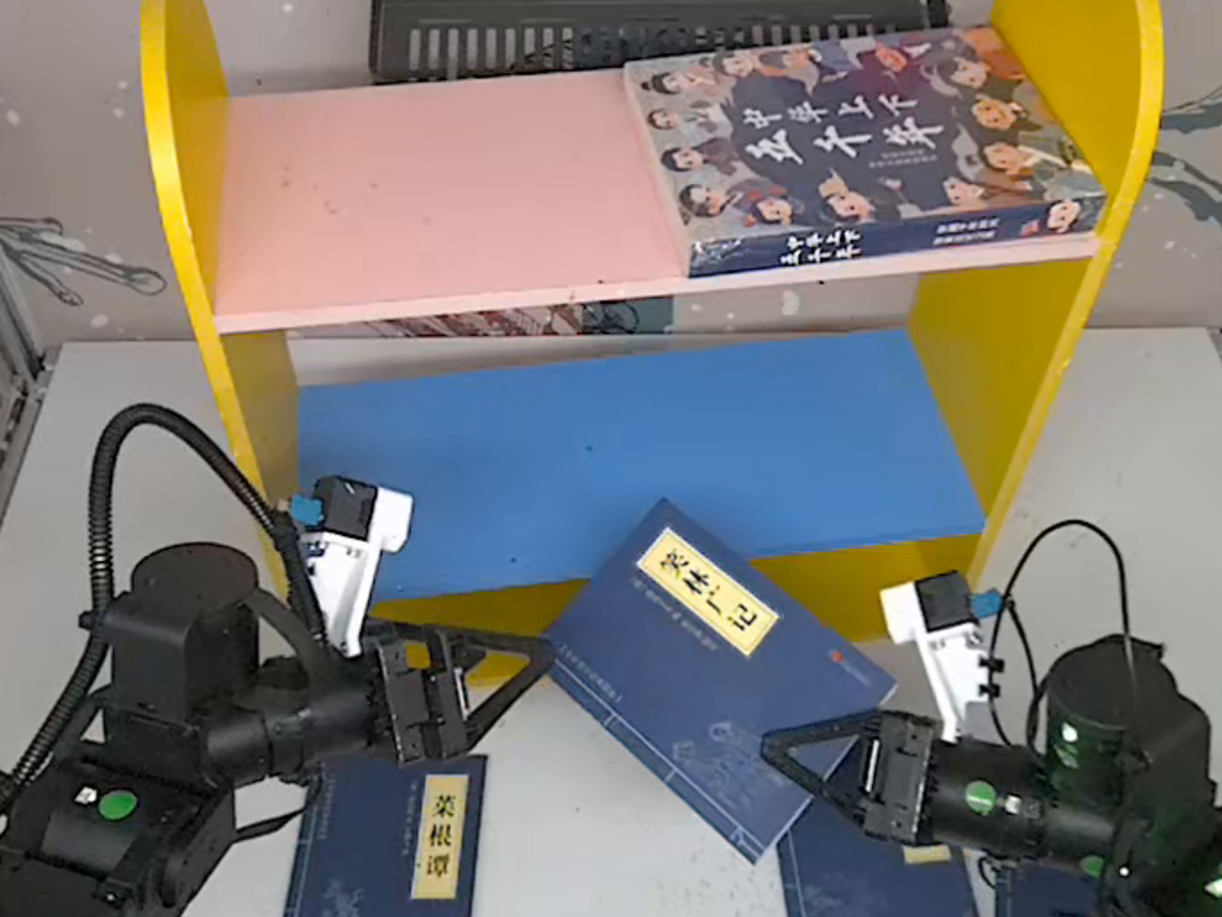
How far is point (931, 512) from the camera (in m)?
0.923
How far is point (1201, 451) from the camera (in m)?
1.152
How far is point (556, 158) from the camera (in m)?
0.767
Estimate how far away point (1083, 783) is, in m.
0.613
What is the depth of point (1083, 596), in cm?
106.6
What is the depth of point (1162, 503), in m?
1.112
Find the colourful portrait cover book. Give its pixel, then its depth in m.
(888, 145), 0.734 m
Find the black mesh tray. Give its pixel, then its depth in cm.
(522, 11), 96.2 cm
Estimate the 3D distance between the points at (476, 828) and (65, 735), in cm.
38.1
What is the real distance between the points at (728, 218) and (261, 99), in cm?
31.0
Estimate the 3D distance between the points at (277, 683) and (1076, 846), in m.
0.404
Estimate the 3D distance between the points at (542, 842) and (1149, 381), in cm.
72.2
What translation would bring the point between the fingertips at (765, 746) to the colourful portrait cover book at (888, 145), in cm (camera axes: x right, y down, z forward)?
6.8, -34.2, -1.0
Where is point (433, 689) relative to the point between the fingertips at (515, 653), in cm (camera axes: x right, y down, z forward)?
-3.6, 0.4, -9.3
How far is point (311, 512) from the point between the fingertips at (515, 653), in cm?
14.4
